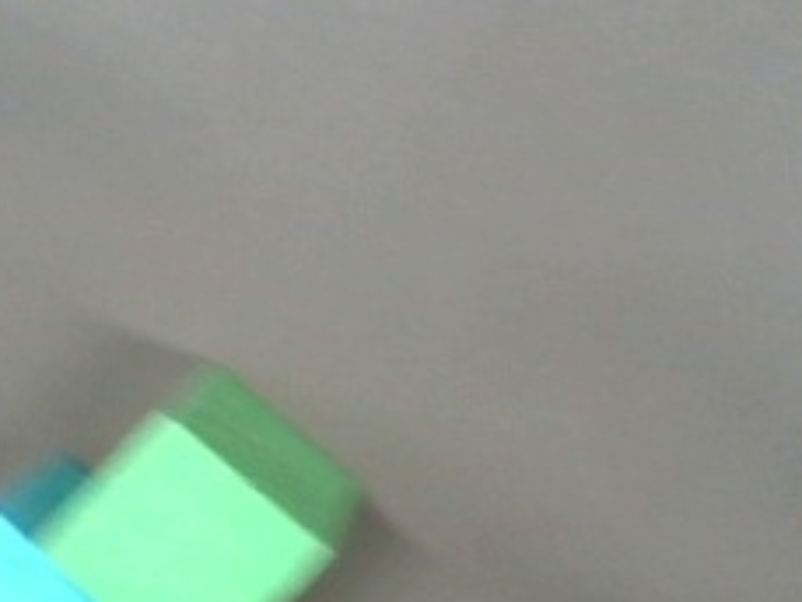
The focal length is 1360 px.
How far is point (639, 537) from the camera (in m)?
0.428
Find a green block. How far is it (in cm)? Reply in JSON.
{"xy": [222, 411], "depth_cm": 40.6}
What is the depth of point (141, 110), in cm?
42.4
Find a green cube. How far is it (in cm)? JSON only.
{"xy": [215, 516], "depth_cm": 38.3}
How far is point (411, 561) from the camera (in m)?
0.440
